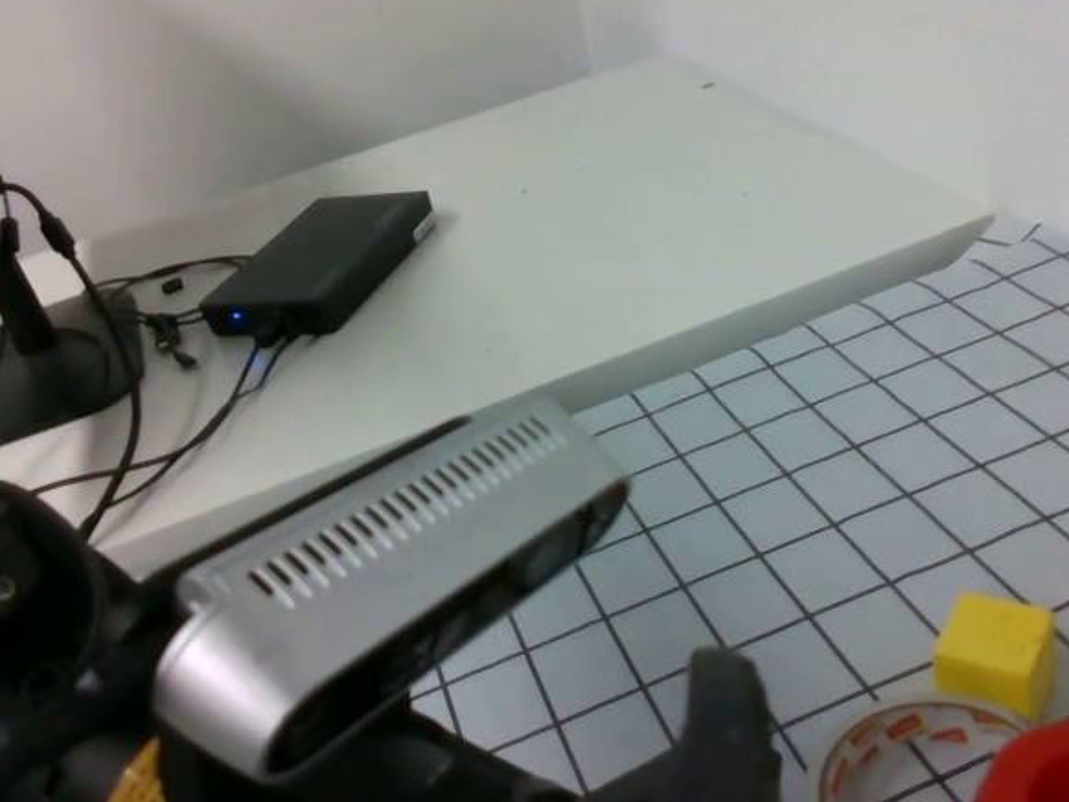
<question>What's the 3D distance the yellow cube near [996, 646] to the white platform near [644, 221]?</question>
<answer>around 55.5 cm</answer>
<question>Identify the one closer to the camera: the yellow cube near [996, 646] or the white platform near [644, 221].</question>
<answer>the yellow cube</answer>
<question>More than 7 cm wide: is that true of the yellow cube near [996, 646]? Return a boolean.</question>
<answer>false</answer>
